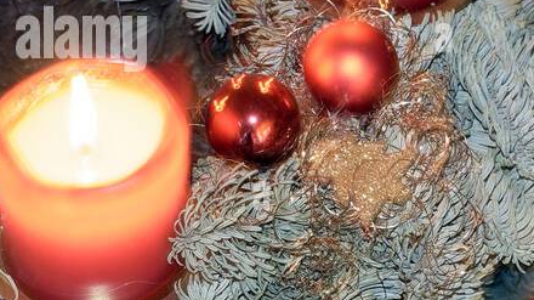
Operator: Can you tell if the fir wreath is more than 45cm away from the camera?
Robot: Yep
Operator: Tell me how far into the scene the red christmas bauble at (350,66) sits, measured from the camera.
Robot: Approximately 80.7cm
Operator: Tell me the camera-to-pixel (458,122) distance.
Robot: Approximately 83.1cm
